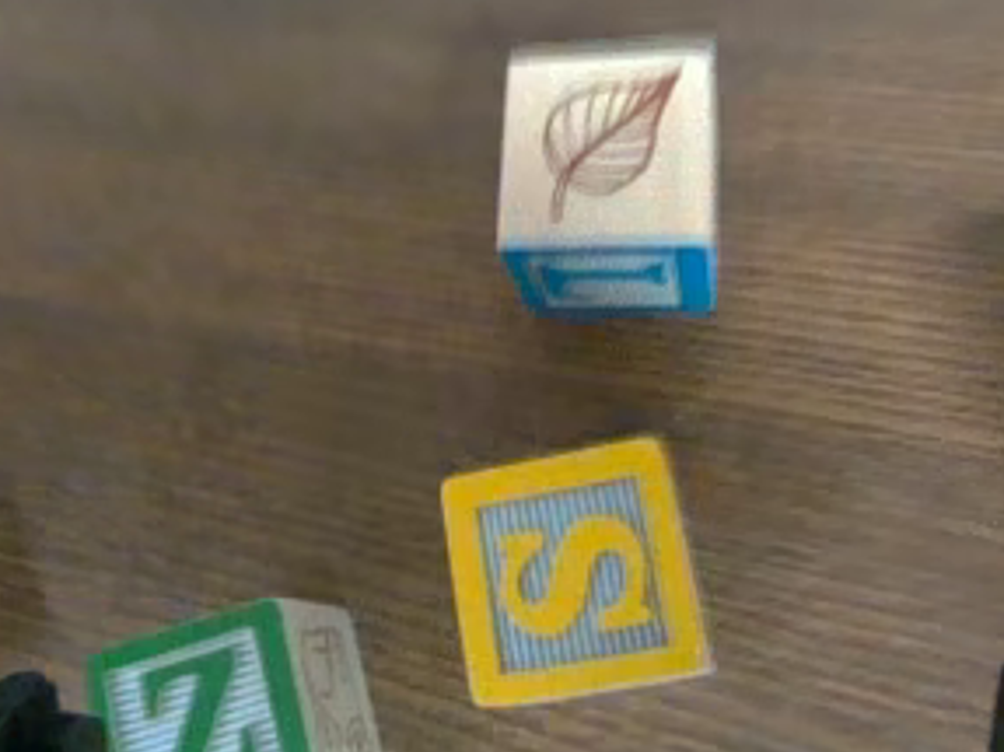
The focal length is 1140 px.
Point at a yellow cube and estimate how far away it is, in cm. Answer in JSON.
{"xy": [568, 543], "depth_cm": 14.8}
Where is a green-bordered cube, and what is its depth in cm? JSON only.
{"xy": [232, 697], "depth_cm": 15.2}
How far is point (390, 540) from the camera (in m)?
0.19
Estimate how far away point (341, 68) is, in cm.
21.7
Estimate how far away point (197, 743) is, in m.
0.15
